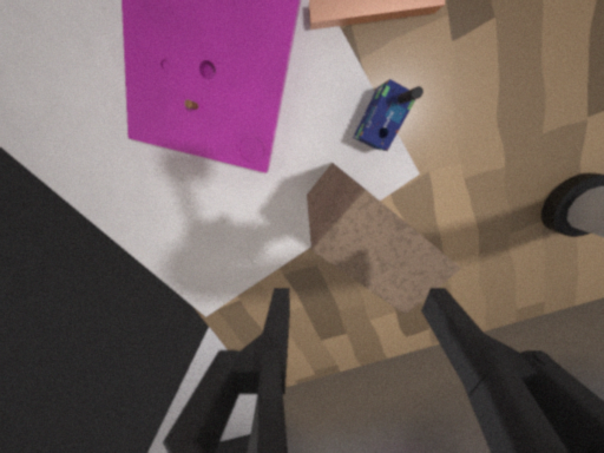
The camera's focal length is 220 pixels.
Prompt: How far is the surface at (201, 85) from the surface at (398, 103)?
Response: 22 centimetres

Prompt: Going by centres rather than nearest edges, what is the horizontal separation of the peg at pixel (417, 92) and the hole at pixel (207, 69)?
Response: 21 centimetres

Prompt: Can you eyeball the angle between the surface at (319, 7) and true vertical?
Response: 90°

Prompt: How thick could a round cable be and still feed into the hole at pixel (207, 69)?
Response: 2 centimetres

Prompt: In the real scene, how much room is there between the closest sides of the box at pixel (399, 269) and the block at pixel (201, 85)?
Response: 6 centimetres

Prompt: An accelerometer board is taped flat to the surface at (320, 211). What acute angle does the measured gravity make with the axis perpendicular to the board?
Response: 90°

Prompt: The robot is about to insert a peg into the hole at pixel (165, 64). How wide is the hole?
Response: 1 centimetre

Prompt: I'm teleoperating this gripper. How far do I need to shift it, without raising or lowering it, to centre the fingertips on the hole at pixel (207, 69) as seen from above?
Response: 19 centimetres

